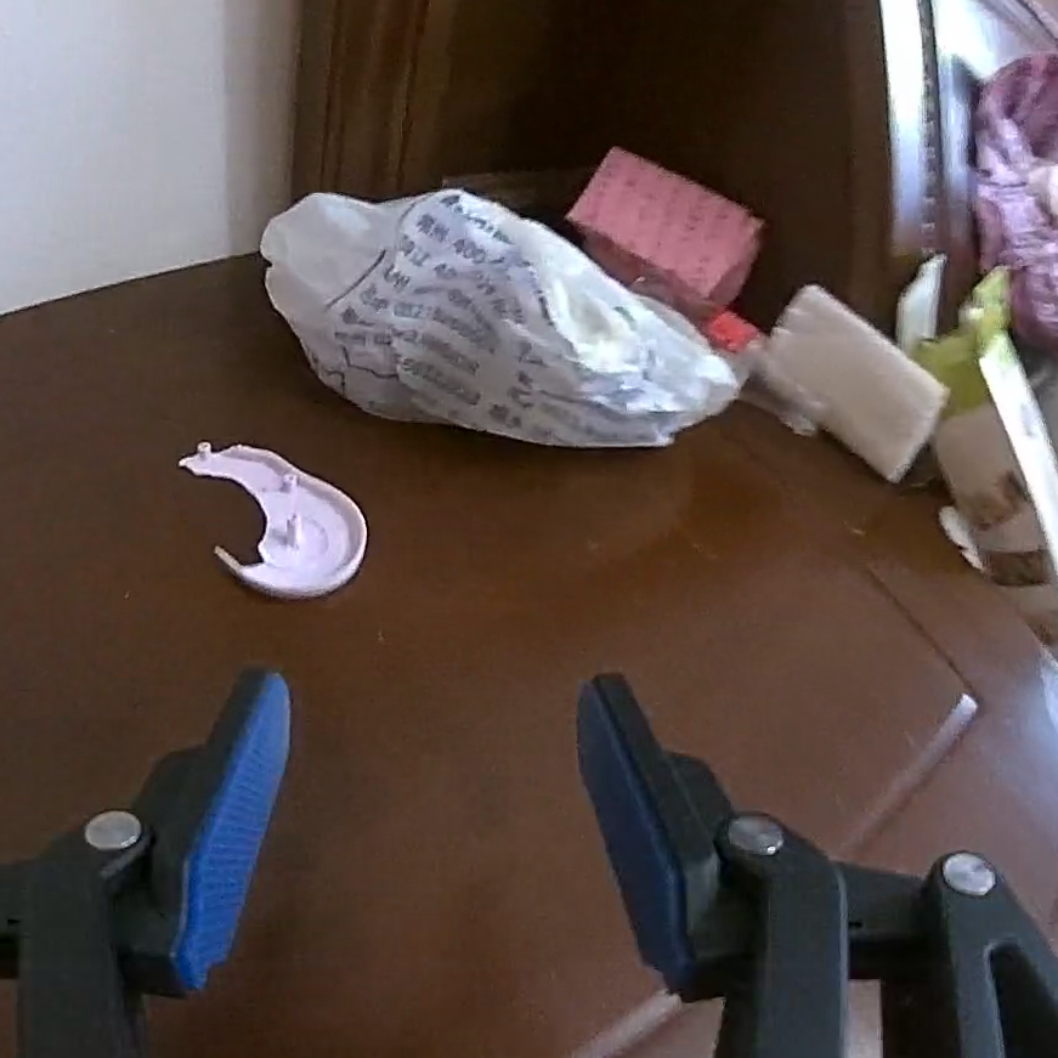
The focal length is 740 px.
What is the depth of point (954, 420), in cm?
26.0
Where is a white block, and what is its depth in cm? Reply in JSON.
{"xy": [861, 379], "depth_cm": 26.9}
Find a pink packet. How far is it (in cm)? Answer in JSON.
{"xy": [667, 227], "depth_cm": 30.9}
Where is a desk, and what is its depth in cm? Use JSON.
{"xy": [582, 640], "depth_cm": 20.5}
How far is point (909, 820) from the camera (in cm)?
16.9
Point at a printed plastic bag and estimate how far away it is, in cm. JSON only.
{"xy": [497, 324], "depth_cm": 21.6}
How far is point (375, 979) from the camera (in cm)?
13.5
